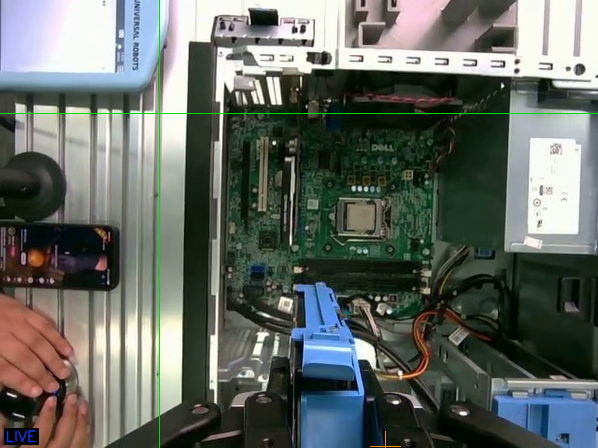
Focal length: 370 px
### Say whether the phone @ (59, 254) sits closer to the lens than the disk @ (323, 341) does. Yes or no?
No

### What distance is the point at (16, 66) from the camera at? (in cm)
41.7 cm

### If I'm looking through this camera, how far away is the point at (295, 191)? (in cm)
36.8 cm

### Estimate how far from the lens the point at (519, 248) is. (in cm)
30.0 cm

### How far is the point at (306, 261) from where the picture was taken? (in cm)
43.1 cm

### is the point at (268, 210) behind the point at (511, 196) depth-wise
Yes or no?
Yes

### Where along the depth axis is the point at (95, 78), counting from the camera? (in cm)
41.2 cm

